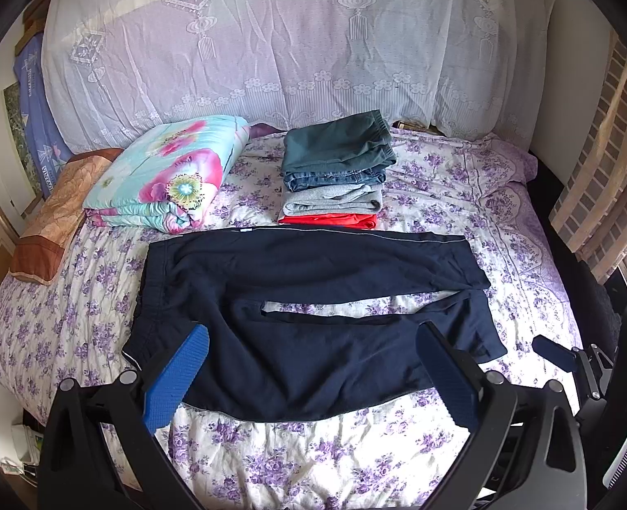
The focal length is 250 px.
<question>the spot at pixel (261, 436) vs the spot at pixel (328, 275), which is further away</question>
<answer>The spot at pixel (328, 275).</answer>
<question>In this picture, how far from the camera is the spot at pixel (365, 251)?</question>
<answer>19.9 inches.</answer>
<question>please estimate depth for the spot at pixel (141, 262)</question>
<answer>18.8 inches.</answer>
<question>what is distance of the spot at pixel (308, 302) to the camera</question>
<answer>17.3 inches.</answer>
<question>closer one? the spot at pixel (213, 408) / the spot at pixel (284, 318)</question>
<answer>The spot at pixel (213, 408).</answer>
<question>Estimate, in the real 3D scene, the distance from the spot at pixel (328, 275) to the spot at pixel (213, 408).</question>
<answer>12.1 inches.</answer>
